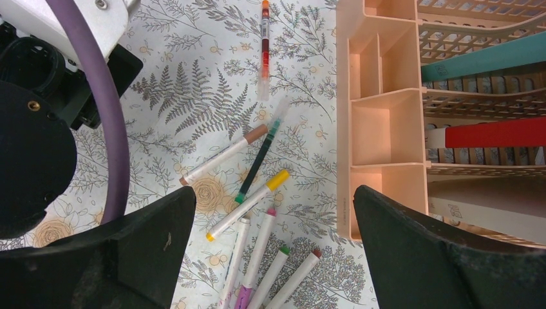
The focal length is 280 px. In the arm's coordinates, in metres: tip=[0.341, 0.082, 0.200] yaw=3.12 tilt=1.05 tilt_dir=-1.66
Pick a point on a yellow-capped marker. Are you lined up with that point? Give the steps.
Yellow-capped marker: pixel (275, 181)
Going straight down, the gripper lands at: (256, 200)
Offset right in the image ~ 0.024 m
Offset up in the image ~ 0.023 m
Image right, in the arm's axes = (cos(yaw), sin(yaw)) = (cos(3.12), sin(3.12)) = (-1.000, 0.022)
Image up, in the arm's axes = (-sin(yaw), cos(yaw)) = (-0.022, -1.000)
Move = offset right * image right + offset up * image up = 0.024 * (-1.000, 0.022) + 0.023 * (-0.022, -1.000) = (-0.025, -0.022) m
Goal = tip + move = (0.341, 0.082) + (-0.025, -0.022) = (0.316, 0.060) m
Distance to move = sqrt((-0.025)**2 + (-0.022)**2) = 0.033 m
Lined up (within 0.02 m)? 0.033 >= 0.02, so no
